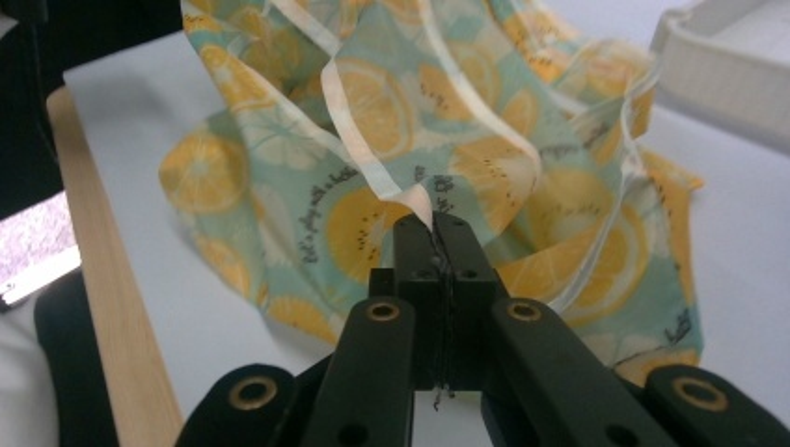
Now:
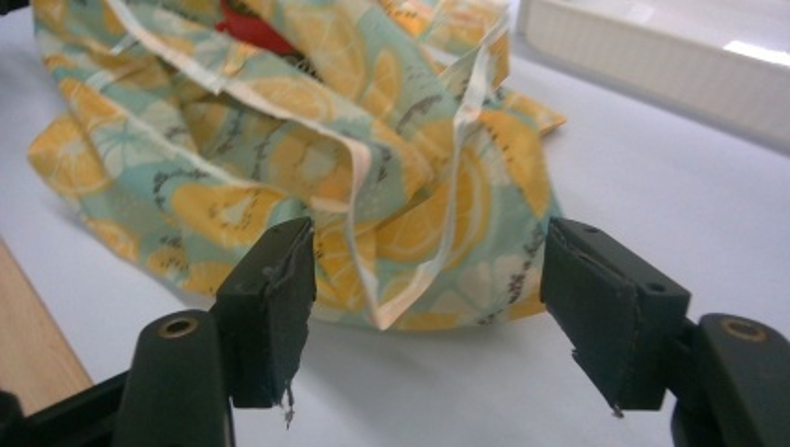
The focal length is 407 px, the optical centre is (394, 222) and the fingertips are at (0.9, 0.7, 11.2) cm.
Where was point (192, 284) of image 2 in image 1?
[277, 315]
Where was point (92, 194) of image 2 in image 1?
[208, 215]
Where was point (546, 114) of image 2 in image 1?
[680, 175]
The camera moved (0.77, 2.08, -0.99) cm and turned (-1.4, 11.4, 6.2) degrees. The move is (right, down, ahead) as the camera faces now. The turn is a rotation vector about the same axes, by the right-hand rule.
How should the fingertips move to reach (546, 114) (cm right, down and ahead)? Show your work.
Match in image 1: (680, 175)
Lens distortion: small
With the camera's turn undone = (680, 175) rotated by (1.4, -11.4, -6.2) degrees = (567, 147)
Parallax in y = 147 − 114 = 33 px
Pixels from centre = 147 − 222 = -75 px
Depth = (focal length × move down − pixels from centre × move ahead) ÷ parallax = (407 × 2.08 − (-75) × (-0.99)) ÷ 33 = (846.56 − 74.25) ÷ 33 = 772.31 ÷ 33 = 23.4 cm
Right of the camera = (x − centre x) × depth ÷ focal length = (546 − 394) × 23.4 ÷ 407 = 8.7 cm
Down from the camera = (y − centre y) × depth ÷ focal length = (114 − 222) × 23.4 ÷ 407 = -6.2 cm
Offset = (right, down, depth) − fingertips = (8.7, -6.2, 23.4) − (0.9, 0.7, 11.2) = (7.8, -6.9, 12.2) cm
Between the fingers? no
